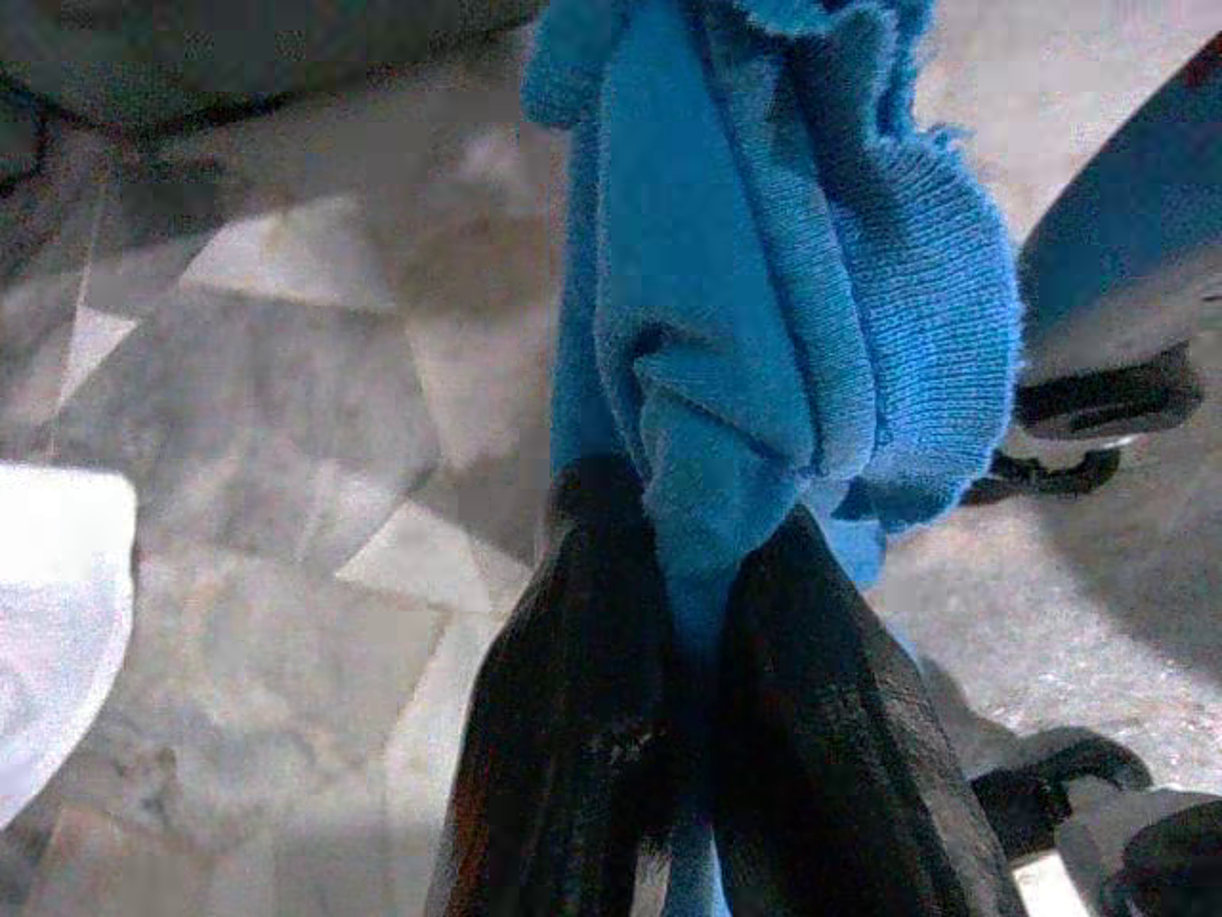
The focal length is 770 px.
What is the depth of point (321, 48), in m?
0.87
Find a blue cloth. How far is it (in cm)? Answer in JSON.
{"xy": [791, 304], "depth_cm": 6.7}
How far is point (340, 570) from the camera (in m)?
0.81
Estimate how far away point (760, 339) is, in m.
0.07
